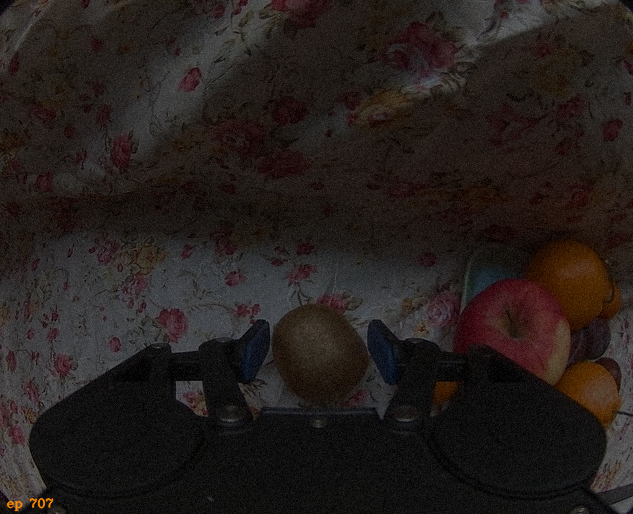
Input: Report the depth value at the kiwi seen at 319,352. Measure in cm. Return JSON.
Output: {"value_cm": 14.9}
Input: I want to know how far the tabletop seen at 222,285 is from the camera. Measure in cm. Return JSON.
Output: {"value_cm": 19.8}
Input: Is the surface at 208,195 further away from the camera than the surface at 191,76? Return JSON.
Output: {"value": true}
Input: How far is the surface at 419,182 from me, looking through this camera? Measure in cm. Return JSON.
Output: {"value_cm": 15.4}
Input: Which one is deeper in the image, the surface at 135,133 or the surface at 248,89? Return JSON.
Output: {"value": "surface at 135,133"}
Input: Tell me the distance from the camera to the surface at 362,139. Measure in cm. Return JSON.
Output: {"value_cm": 12.9}
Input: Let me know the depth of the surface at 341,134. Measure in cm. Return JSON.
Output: {"value_cm": 12.7}
